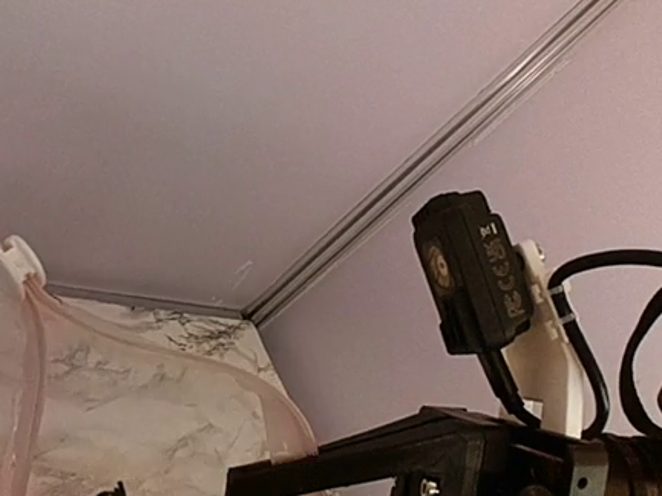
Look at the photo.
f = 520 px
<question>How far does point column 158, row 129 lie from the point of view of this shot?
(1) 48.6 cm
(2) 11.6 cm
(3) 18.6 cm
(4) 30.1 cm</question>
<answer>(1) 48.6 cm</answer>
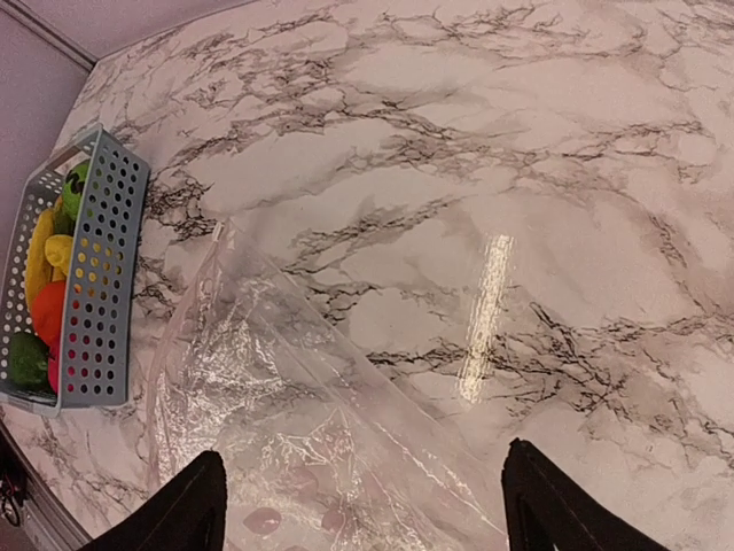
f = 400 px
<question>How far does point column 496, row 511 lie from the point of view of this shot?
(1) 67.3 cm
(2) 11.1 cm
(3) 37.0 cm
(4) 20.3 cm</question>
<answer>(4) 20.3 cm</answer>
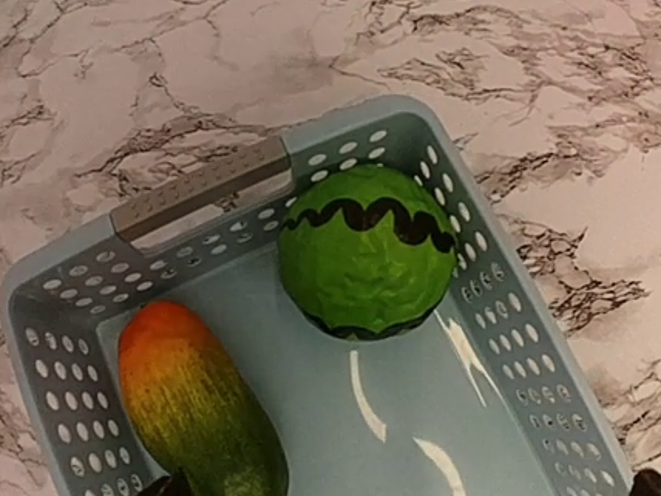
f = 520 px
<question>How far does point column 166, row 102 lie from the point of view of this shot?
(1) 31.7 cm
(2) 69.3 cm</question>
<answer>(1) 31.7 cm</answer>
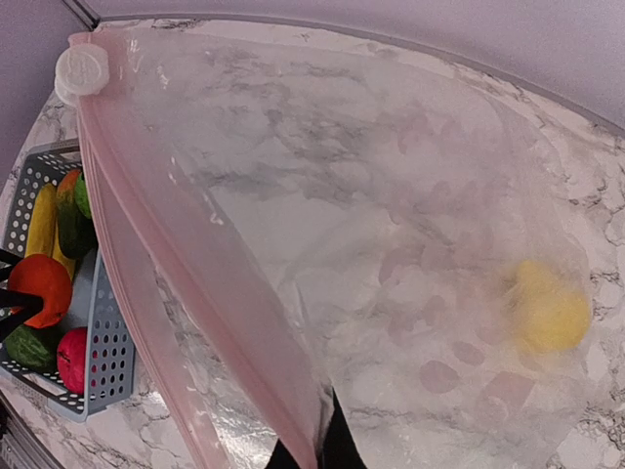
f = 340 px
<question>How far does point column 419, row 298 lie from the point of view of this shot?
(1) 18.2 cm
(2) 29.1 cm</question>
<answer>(2) 29.1 cm</answer>
